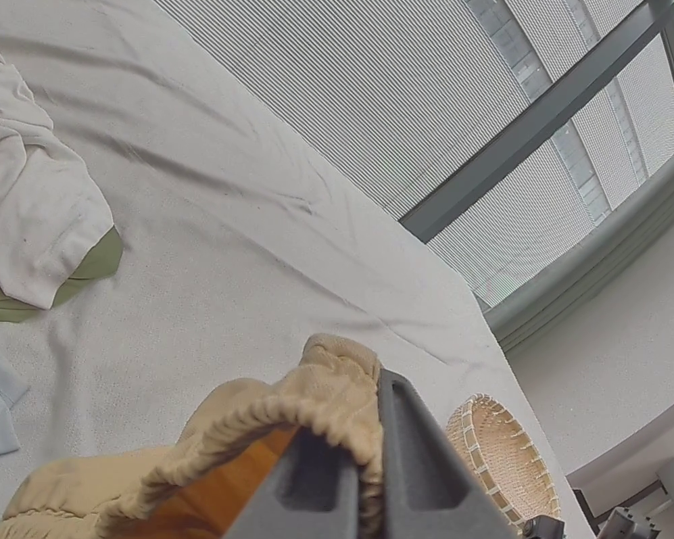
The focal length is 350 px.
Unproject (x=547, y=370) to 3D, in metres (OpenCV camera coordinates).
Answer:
(1.130, 0.597, 1.742)

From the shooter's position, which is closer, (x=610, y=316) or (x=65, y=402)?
(x=65, y=402)

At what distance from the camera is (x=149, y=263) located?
35.0 centimetres

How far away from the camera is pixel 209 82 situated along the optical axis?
737 millimetres

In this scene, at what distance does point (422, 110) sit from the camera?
1.21 meters

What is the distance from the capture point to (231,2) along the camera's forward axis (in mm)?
877

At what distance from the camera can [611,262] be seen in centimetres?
156.4

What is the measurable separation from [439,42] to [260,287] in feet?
3.62

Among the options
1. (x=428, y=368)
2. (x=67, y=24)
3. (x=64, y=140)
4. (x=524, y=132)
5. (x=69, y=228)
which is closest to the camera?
(x=69, y=228)

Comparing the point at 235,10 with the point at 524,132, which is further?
the point at 524,132

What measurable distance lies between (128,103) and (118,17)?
0.32m

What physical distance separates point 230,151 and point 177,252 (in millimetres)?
308

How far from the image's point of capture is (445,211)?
1387 millimetres

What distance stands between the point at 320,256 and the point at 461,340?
56.3 cm

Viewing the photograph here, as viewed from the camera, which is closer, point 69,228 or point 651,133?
point 69,228

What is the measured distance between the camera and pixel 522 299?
1.67 metres

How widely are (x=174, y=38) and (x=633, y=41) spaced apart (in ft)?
5.58

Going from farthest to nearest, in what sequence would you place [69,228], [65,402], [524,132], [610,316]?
[610,316] → [524,132] → [69,228] → [65,402]

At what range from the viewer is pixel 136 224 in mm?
360

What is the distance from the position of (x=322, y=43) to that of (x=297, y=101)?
222mm

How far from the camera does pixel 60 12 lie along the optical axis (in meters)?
0.39

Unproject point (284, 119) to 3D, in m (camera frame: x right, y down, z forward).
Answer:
(-0.191, -0.523, 1.151)

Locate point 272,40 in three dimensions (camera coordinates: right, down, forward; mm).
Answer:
(-224, -737, 976)
